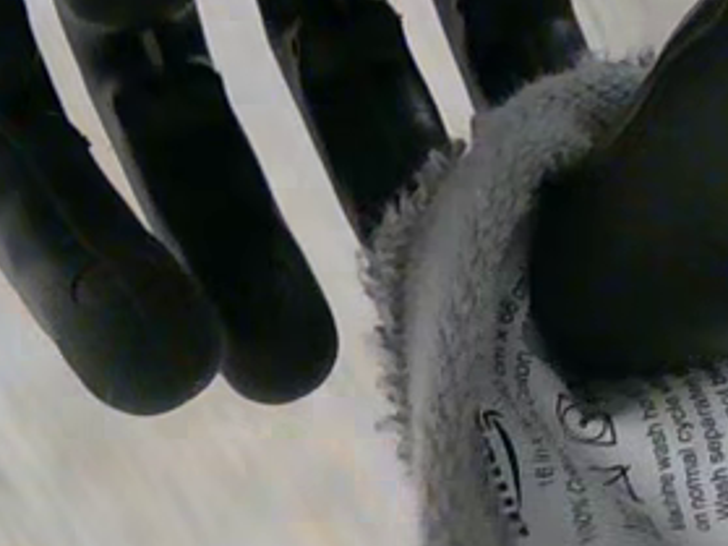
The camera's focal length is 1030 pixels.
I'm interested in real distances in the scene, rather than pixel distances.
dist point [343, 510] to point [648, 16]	0.354 m.
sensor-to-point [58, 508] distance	0.600 m.
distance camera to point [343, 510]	0.614 m.
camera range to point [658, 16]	0.640 m.
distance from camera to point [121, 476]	0.603 m.
